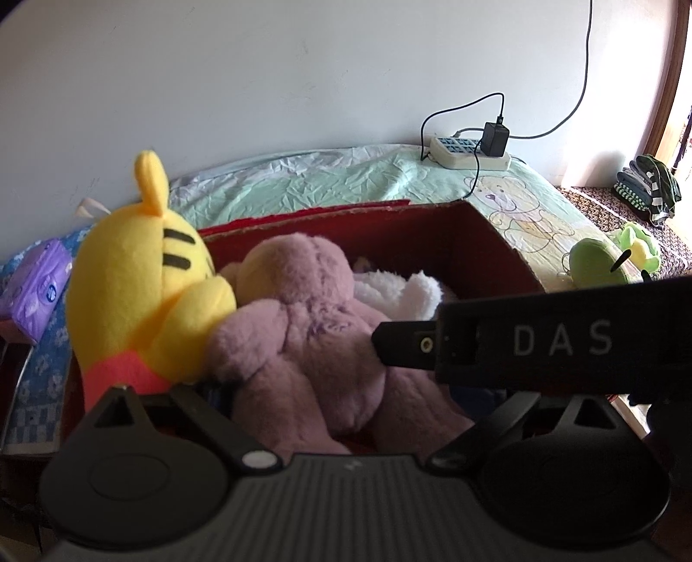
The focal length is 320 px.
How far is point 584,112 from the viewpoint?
0.68 m

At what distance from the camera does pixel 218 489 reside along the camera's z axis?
0.05m

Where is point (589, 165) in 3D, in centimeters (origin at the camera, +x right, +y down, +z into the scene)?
(80.9, -42.4, 84.3)

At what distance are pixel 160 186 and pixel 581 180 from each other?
1.22 metres

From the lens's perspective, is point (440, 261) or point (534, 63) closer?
point (440, 261)

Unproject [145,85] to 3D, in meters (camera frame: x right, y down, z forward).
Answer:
(-0.349, -0.335, 0.368)

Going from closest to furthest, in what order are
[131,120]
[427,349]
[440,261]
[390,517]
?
[390,517], [427,349], [440,261], [131,120]

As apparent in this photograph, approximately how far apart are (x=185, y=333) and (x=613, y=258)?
16.95 inches

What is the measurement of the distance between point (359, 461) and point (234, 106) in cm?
56.9

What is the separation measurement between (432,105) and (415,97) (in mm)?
44

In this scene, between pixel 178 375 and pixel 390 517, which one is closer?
pixel 390 517

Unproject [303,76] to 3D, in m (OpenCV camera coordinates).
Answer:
(-0.091, -0.364, 0.464)

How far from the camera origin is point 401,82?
1.713 ft

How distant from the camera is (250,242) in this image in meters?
0.21

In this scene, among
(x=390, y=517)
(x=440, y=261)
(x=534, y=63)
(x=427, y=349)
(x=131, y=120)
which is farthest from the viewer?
(x=534, y=63)

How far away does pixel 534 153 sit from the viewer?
0.74 metres

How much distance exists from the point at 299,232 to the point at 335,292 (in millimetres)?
89

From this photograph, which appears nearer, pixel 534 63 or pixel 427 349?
pixel 427 349

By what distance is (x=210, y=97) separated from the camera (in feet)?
1.42

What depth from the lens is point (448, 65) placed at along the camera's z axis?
513 mm

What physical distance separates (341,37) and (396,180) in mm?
278

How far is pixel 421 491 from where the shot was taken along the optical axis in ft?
0.17

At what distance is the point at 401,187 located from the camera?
1.631 ft
